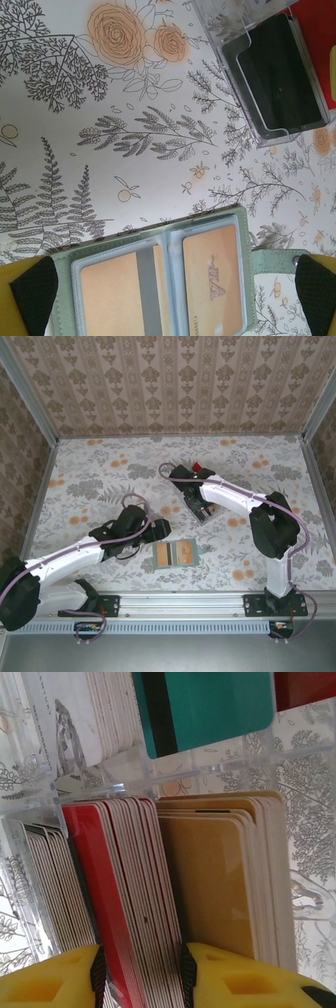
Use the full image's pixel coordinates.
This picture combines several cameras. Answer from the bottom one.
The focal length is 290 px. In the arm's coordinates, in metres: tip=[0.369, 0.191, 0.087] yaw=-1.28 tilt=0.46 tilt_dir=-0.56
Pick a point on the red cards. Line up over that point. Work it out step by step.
Red cards: at (109, 892)
Going straight down, the gripper lands at: (143, 957)
Error right in the image ≈ -0.011 m
Error up in the image ≈ 0.023 m
Image right, in the arm's axes = (cos(yaw), sin(yaw)) = (cos(-1.28), sin(-1.28)) = (0.287, -0.958)
Image up, in the arm's axes = (-sin(yaw), cos(yaw)) = (0.958, 0.287)
Move = error right × image right + error up × image up = -0.011 × (0.287, -0.958) + 0.023 × (0.958, 0.287) = (0.019, 0.017) m
Goal = tip + move = (0.369, 0.191) + (0.019, 0.017) = (0.388, 0.208) m
Distance to move = √(0.019² + 0.017²) = 0.025 m
Lined up to begin with (within 0.02 m)? 0.025 ≥ 0.02, so no
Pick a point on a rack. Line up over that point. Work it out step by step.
Rack: at (13, 760)
Going straight down, the gripper lands at: (143, 957)
Error right in the image ≈ -0.038 m
Error up in the image ≈ 0.072 m
Image right, in the arm's axes = (cos(yaw), sin(yaw)) = (cos(-1.28), sin(-1.28)) = (0.287, -0.958)
Image up, in the arm's axes = (-sin(yaw), cos(yaw)) = (0.958, 0.287)
Move = error right × image right + error up × image up = -0.038 × (0.287, -0.958) + 0.072 × (0.958, 0.287) = (0.058, 0.057) m
Goal = tip + move = (0.369, 0.191) + (0.058, 0.057) = (0.427, 0.248) m
Distance to move = √(0.058² + 0.057²) = 0.081 m
Lined up to begin with (within 0.02 m)? 0.081 ≥ 0.02, so no
